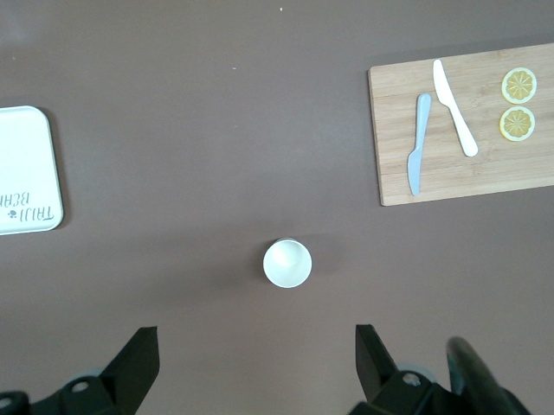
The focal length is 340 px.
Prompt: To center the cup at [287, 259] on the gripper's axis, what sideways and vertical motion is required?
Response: The gripper should go 2.9 centimetres to the right and 6.6 centimetres down.

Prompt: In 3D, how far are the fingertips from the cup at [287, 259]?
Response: Around 37.8 centimetres to the cup at [287, 259].

